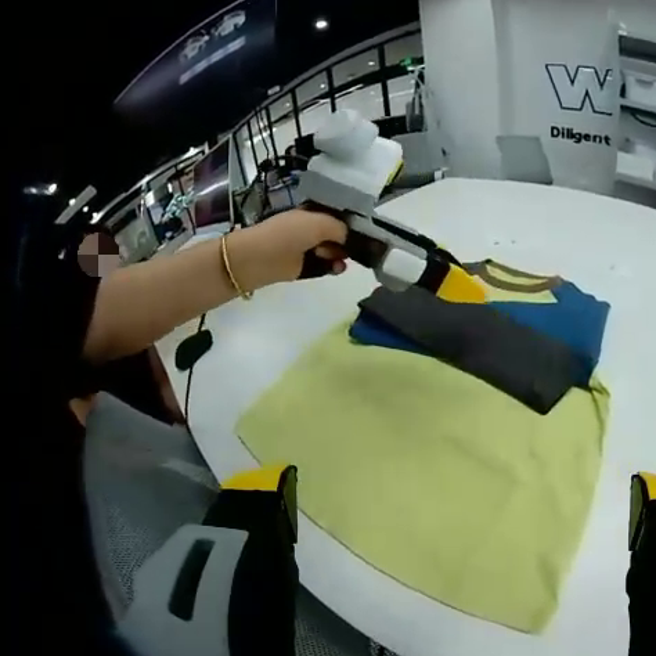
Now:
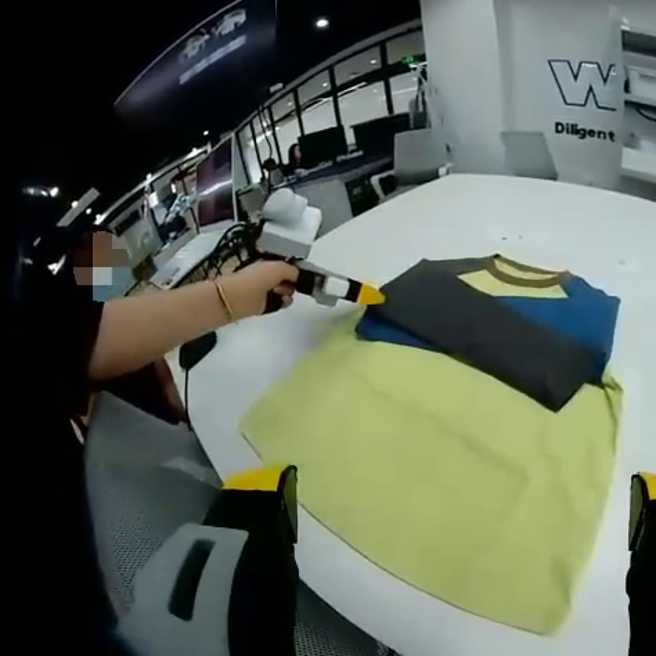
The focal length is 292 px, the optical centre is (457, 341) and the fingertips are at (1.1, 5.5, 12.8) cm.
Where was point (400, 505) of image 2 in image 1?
[393, 506]
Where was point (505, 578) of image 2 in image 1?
[495, 577]
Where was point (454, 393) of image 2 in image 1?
[445, 396]
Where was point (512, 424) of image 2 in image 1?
[501, 426]
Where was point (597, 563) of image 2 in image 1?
[583, 562]
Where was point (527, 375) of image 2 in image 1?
[516, 379]
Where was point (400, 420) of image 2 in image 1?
[393, 422]
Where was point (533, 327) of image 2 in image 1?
[522, 331]
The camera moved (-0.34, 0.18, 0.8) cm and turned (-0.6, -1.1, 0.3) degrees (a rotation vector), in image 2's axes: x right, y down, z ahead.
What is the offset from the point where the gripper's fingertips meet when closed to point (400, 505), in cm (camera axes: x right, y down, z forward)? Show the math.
Same point in image 1: (393, 506)
Lens distortion: too large to triangulate
Estimated depth ≈ 20.7 cm
Right of the camera ≈ -4.6 cm
Down from the camera ≈ 13.4 cm
From the fingertips = (right, down, depth) − fingertips = (-4.6, 13.4, 20.7) − (1.1, 5.5, 12.8) = (-5.7, 7.9, 7.9) cm
Between the fingers? no
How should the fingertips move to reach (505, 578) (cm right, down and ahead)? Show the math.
Same point in image 1: (495, 577)
Lens distortion: too large to triangulate
Estimated depth ≈ 15.7 cm
Right of the camera ≈ 3.5 cm
Down from the camera ≈ 17.1 cm
From the fingertips = (right, down, depth) − fingertips = (3.5, 17.1, 15.7) − (1.1, 5.5, 12.8) = (2.4, 11.6, 2.9) cm
Between the fingers? no
